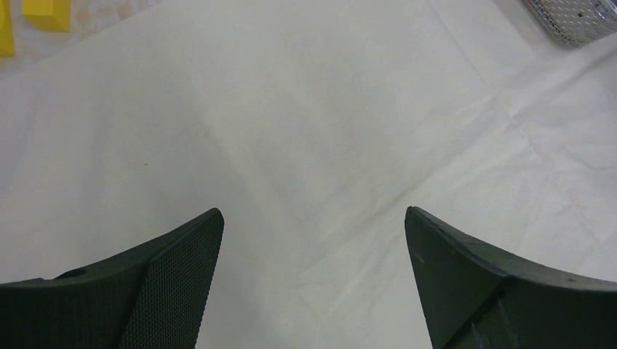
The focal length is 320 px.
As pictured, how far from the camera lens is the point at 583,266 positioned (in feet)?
1.093

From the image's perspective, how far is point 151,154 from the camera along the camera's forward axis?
29.2cm

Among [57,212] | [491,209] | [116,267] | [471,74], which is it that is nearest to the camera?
[116,267]

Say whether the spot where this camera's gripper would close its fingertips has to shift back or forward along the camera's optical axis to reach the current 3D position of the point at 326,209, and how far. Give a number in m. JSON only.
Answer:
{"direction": "forward", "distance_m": 0.156}

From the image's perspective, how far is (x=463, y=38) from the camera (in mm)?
357

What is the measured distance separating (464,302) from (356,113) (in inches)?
10.06

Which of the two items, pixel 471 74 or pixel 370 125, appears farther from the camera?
pixel 471 74

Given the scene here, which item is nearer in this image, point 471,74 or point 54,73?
point 54,73

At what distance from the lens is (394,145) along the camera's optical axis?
0.325 metres

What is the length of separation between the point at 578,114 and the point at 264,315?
1.354 ft

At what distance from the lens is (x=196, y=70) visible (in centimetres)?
30.9

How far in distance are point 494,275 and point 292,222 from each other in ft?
0.769

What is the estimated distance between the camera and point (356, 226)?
307 millimetres

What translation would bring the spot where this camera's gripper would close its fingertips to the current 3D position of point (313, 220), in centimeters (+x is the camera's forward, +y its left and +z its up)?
(15.3, 0.0, -2.5)

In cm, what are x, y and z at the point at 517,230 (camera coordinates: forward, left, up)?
(33.0, -21.6, -5.9)

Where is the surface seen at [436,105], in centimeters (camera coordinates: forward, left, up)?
(33.9, -13.3, 7.5)

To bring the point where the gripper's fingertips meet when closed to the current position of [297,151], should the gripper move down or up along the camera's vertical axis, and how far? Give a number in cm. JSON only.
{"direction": "up", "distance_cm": 4.2}

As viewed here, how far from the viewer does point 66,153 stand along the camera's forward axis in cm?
28.2

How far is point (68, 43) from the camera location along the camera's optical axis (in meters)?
0.297

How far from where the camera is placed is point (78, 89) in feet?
0.957

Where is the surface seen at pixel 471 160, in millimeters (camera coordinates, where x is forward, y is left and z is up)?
(335, -169, 15)

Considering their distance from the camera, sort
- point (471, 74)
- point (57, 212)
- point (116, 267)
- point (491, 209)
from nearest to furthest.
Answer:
point (116, 267) < point (57, 212) < point (491, 209) < point (471, 74)

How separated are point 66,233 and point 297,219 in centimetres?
20.3

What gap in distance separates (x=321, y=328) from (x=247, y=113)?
21.6 centimetres

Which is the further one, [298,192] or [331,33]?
[331,33]

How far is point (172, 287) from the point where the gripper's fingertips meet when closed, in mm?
70

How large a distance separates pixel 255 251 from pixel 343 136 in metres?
0.141
